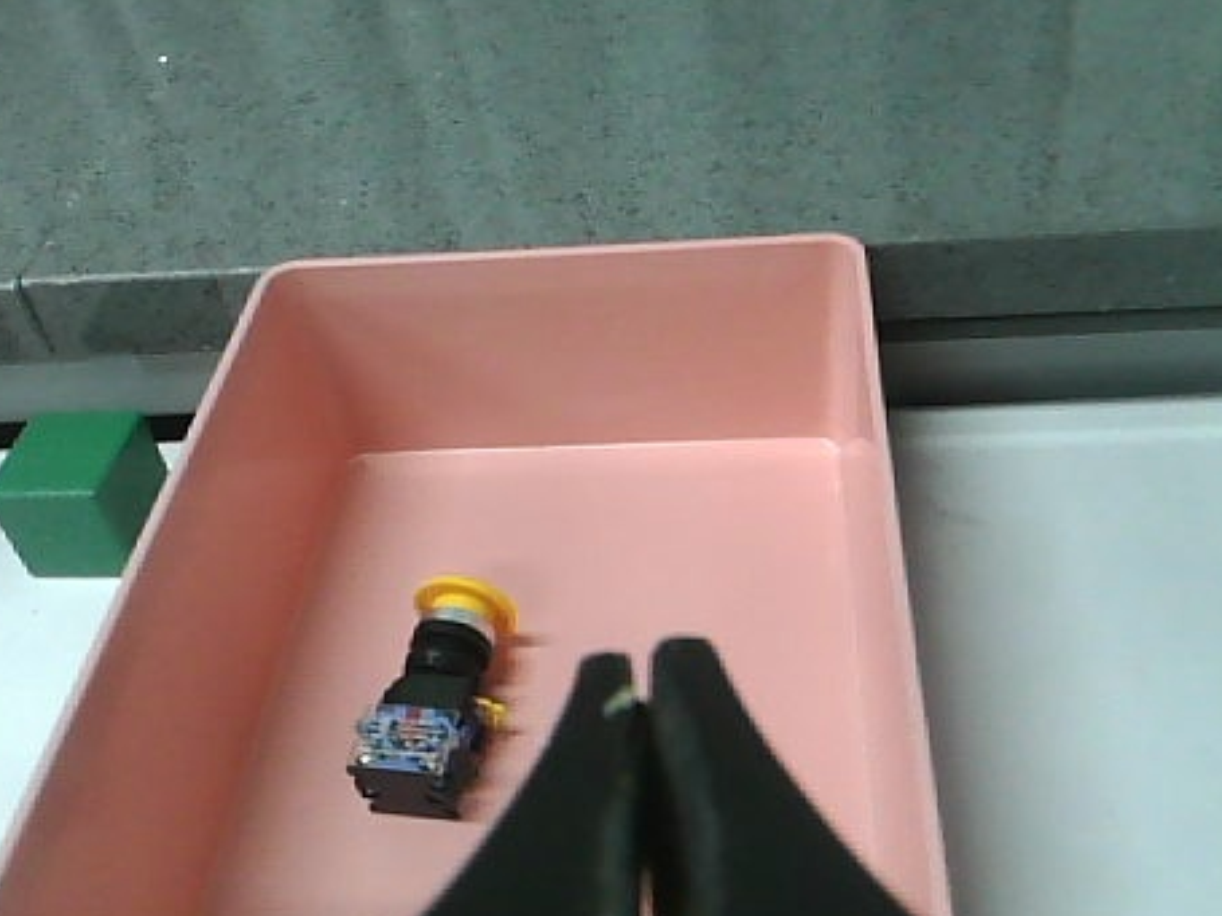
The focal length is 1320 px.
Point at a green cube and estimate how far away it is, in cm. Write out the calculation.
Pixel: (71, 495)
Endpoints: (75, 415), (75, 576)
Size in pixels = 576 - 415 = 161 px
Actual size ≈ 6.6 cm
Distance from the camera = focal length * actual size / size in pixels = 1320 * 6.6 / 161 = 54.1 cm
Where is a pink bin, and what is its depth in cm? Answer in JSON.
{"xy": [632, 436], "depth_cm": 56.6}
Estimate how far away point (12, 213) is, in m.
0.587
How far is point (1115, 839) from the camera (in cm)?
41.7
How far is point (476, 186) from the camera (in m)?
0.571
